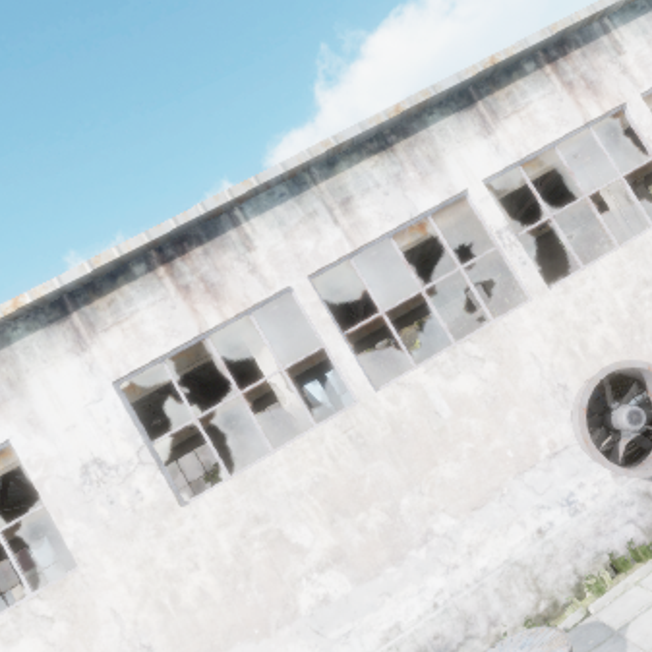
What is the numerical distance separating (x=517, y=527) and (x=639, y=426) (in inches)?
118

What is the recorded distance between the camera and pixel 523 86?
42.3 ft

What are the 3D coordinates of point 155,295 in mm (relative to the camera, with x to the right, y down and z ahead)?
(-3130, -553, 12220)

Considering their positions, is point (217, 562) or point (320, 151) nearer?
point (217, 562)

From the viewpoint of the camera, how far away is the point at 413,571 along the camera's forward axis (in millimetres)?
11192

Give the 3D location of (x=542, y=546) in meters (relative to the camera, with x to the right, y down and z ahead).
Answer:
(4.15, 4.21, 11.20)

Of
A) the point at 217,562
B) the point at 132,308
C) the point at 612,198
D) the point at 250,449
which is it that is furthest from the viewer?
the point at 250,449

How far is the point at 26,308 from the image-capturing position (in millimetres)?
11934

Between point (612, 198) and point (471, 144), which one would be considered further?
point (612, 198)

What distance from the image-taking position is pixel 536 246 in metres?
31.2

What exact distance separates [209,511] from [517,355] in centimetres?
652

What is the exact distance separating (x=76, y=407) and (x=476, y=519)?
7.67 meters

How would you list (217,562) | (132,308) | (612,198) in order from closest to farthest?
1. (217,562)
2. (132,308)
3. (612,198)

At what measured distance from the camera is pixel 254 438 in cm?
2974

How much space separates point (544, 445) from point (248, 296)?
253 inches

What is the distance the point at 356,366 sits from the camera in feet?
39.0

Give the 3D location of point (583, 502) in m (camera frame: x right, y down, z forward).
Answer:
(5.00, 3.42, 11.33)

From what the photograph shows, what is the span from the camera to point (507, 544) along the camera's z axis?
1123cm

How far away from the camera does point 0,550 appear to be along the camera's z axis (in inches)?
1146

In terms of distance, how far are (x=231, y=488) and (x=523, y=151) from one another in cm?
888

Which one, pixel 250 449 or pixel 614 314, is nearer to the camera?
pixel 614 314

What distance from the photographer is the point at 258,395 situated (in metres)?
27.1

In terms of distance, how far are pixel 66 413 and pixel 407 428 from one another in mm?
6220
